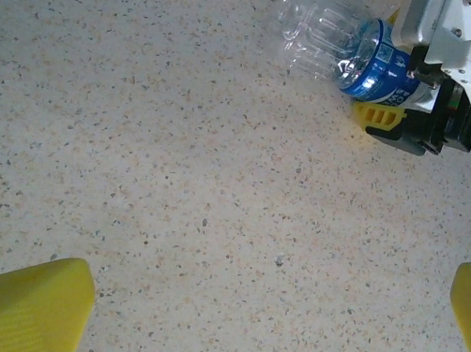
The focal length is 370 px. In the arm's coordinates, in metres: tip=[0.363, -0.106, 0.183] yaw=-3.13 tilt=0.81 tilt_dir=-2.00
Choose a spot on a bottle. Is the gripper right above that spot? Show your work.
Bottle: at (334, 41)
Where the gripper would land: (169, 252)
Gap right in the picture ~ 0.134 m
Gap up in the picture ~ 0.184 m
Picture right, in the arm's axes = (cos(yaw), sin(yaw)) = (cos(-3.13), sin(-3.13)) = (-1.000, -0.012)
Picture up, in the arm's axes = (-sin(yaw), cos(yaw)) = (0.012, -1.000)
Move = gap right * picture right + gap up * picture up = 0.134 * (-1.000, -0.012) + 0.184 * (0.012, -1.000) = (-0.132, -0.186) m
New position = tip + move = (0.363, -0.106) + (-0.132, -0.186) = (0.231, -0.292) m
Distance to move = sqrt((-0.132)**2 + (-0.186)**2) = 0.228 m
Lined up (within 0.02 m)? 0.228 >= 0.02, so no
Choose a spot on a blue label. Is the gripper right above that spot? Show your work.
Blue label: at (384, 83)
Where the gripper would land: (169, 252)
Gap right in the picture ~ 0.144 m
Gap up in the picture ~ 0.125 m
Picture right, in the arm's axes = (cos(yaw), sin(yaw)) = (cos(-3.13), sin(-3.13)) = (-1.000, -0.012)
Picture up, in the arm's axes = (-sin(yaw), cos(yaw)) = (0.012, -1.000)
Move = gap right * picture right + gap up * picture up = 0.144 * (-1.000, -0.012) + 0.125 * (0.012, -1.000) = (-0.142, -0.127) m
New position = tip + move = (0.363, -0.106) + (-0.142, -0.127) = (0.221, -0.233) m
Distance to move = sqrt((-0.142)**2 + (-0.127)**2) = 0.191 m
Lined up (within 0.02 m)? 0.191 >= 0.02, so no
